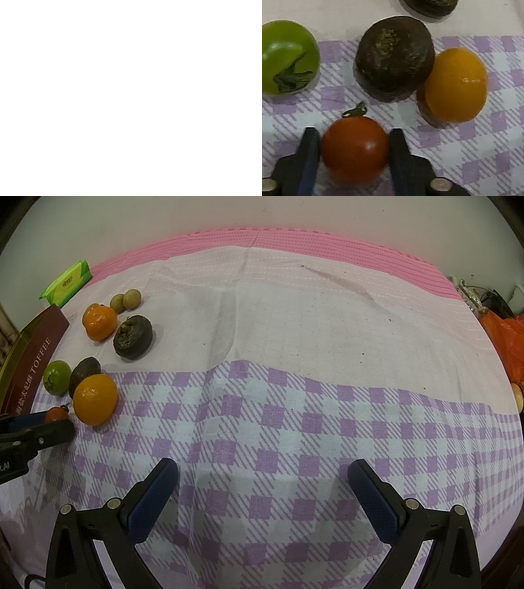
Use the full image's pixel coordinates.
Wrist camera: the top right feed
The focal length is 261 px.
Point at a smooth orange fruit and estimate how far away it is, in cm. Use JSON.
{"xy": [456, 85], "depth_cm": 11.8}
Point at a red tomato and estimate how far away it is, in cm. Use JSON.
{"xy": [355, 151], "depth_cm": 10.7}
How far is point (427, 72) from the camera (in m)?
0.126
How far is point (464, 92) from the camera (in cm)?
11.8
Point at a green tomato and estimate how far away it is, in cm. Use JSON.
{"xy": [281, 69], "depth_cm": 10.9}
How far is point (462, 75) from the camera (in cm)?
11.9
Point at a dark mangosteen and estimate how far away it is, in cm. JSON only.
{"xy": [394, 58], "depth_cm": 12.4}
